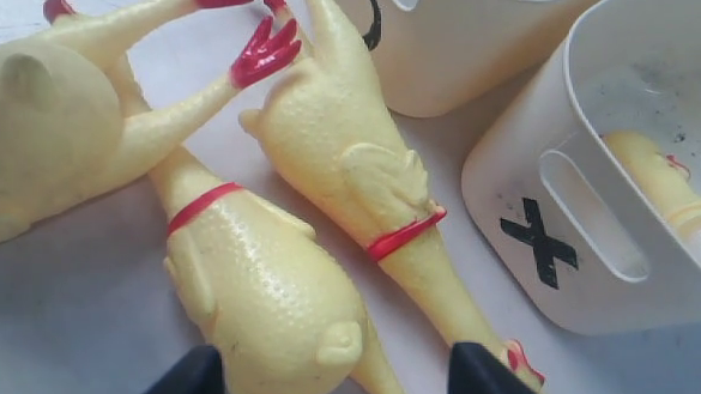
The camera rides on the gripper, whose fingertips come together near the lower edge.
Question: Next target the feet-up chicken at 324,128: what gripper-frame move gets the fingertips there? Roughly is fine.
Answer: Left 0.00 meters / up 0.01 meters / forward 0.22 meters.

